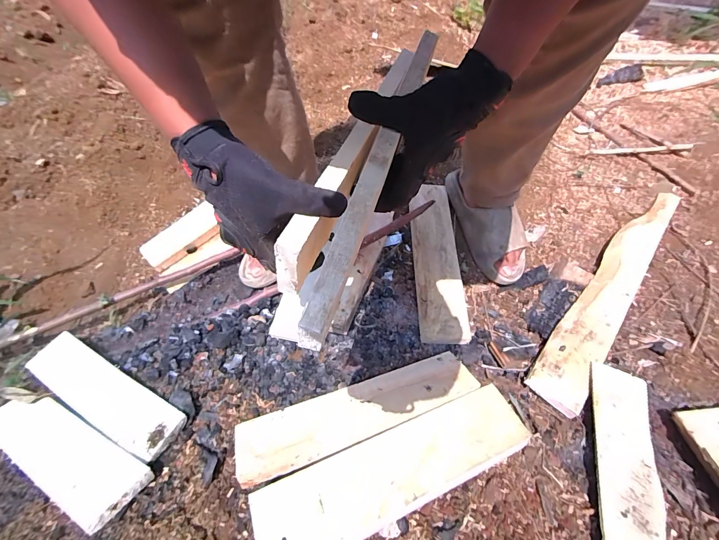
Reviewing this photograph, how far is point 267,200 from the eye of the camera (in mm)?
296

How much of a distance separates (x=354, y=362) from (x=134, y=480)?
14.84 inches

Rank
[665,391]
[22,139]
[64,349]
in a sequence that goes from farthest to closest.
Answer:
[22,139]
[64,349]
[665,391]

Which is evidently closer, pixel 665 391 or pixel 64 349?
pixel 665 391

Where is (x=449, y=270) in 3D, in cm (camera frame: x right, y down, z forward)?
(18.6, 0.1, 69.3)

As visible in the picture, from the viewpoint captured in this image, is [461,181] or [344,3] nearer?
[461,181]

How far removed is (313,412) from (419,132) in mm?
436

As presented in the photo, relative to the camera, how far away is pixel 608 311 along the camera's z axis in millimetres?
664

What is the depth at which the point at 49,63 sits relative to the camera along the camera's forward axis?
150.0 centimetres

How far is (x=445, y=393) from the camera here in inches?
20.82

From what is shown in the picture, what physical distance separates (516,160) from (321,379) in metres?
0.522

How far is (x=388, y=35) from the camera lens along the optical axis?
135.9 cm

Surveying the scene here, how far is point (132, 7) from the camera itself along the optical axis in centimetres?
28.8

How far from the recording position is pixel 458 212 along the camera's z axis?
30.24 inches

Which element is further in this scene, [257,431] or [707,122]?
[707,122]

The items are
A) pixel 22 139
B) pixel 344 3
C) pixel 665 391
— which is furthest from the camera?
pixel 344 3

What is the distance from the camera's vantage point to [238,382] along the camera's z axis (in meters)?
0.633

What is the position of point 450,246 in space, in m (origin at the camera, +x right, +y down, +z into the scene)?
(0.196, -0.051, 0.723)

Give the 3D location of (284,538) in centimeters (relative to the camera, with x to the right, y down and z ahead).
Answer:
(-8.9, 32.0, 40.0)

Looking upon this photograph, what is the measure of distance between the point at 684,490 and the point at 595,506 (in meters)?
0.134

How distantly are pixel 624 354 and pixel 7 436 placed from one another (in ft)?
3.670

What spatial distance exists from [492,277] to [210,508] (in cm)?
63.3

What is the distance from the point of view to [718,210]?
80.4 cm
